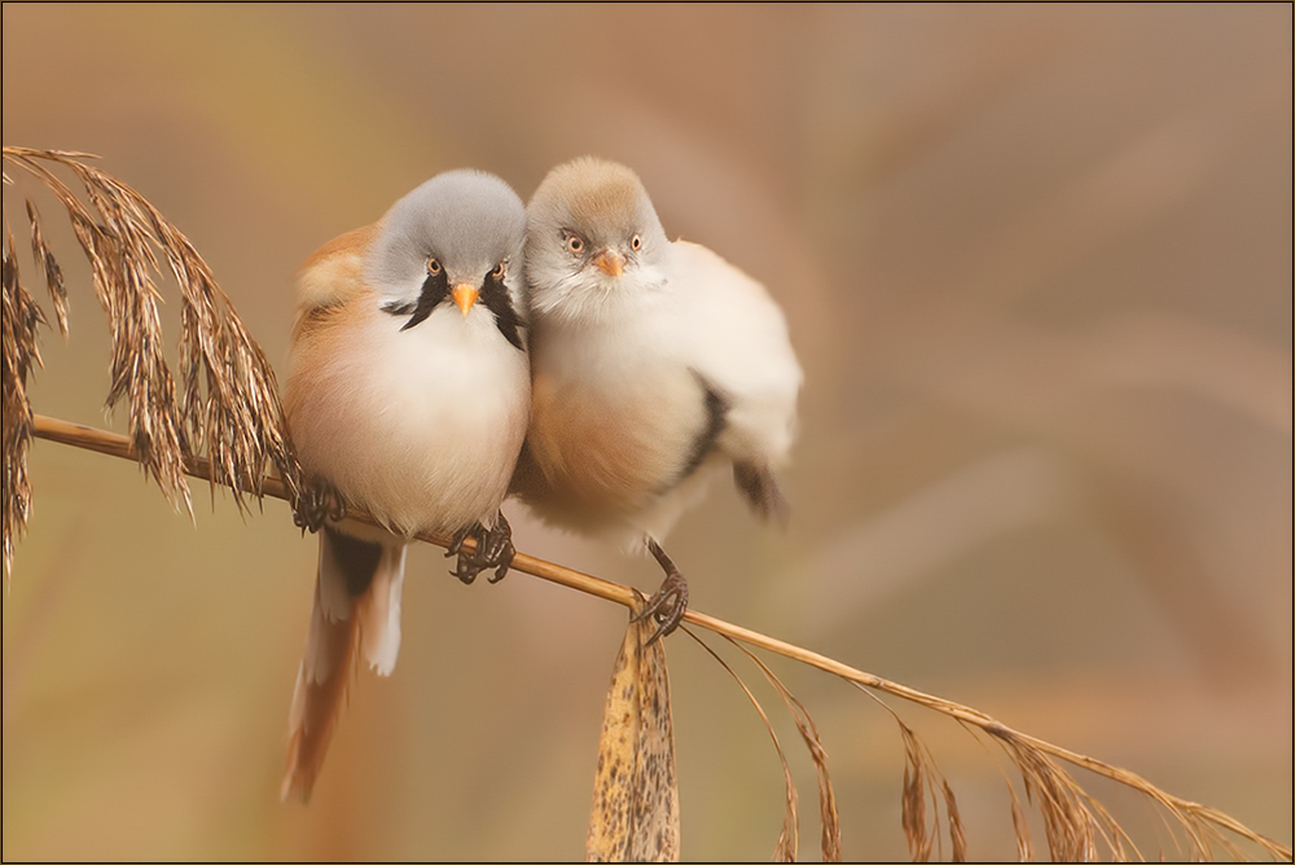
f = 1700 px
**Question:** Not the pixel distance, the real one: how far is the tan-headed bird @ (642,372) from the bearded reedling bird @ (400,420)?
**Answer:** around 5.0 centimeters

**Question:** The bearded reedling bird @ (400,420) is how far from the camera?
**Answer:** around 32.8 centimeters

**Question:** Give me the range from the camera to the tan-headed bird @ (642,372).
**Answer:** around 34.3 centimeters

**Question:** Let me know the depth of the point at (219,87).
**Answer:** around 49.8 centimeters

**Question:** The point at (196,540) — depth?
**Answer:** around 48.4 centimeters

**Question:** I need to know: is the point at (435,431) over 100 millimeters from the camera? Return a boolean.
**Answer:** true

